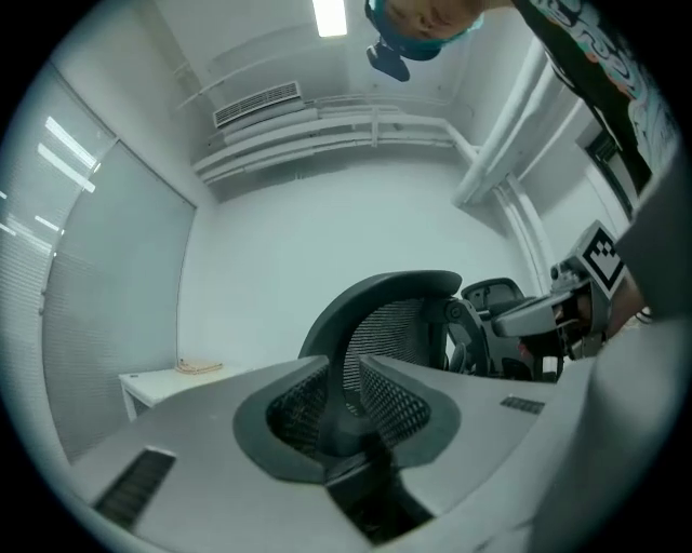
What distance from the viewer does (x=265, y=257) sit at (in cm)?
138.7

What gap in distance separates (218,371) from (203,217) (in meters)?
1.579

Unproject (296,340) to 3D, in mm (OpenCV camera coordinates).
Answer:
(-365, 495, 1160)

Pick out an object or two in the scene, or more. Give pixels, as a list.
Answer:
- backrest [401,313]

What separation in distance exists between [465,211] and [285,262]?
1.836m

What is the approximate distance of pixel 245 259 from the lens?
139.8 cm

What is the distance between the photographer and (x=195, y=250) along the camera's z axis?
1.296m

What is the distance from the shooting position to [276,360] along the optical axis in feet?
3.685

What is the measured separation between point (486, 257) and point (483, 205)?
2.194 ft

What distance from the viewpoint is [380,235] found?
1.368 m

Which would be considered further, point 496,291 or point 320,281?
point 320,281

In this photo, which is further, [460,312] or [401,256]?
[401,256]

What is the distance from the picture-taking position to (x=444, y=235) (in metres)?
1.330

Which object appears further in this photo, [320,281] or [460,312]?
[320,281]

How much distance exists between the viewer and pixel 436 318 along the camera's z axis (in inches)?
7.07

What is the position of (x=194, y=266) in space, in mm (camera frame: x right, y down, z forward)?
(-1487, -93, 1268)

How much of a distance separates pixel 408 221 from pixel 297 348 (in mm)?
1417

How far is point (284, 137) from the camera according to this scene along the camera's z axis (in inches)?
50.82
